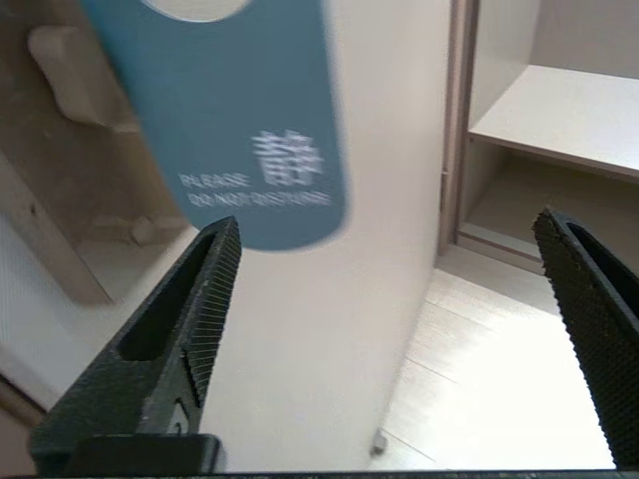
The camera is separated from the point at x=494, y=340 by 104.7 centimeters.
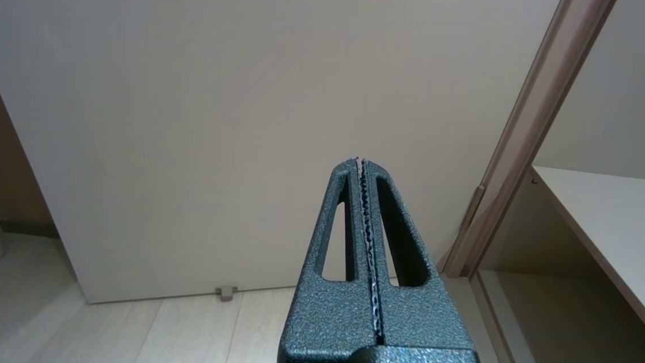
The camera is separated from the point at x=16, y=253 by 99.9 centimeters.
